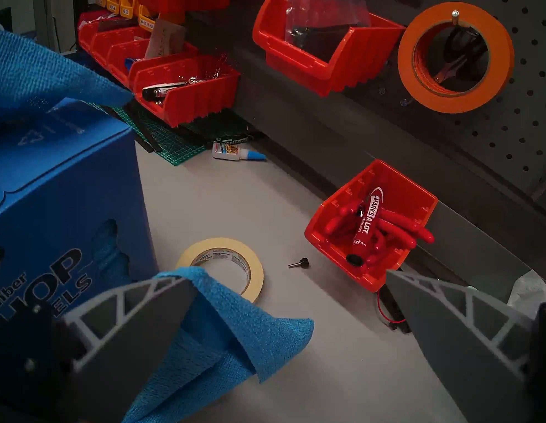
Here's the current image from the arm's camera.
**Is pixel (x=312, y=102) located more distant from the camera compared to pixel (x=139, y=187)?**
Yes.

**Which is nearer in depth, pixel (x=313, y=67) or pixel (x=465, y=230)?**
Pixel (x=313, y=67).

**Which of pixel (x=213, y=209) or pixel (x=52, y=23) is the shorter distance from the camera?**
Pixel (x=213, y=209).

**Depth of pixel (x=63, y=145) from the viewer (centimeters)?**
15.8 centimetres.

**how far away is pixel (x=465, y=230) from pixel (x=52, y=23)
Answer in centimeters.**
274.0 centimetres.

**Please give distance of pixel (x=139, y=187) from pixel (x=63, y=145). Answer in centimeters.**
6.4 centimetres.

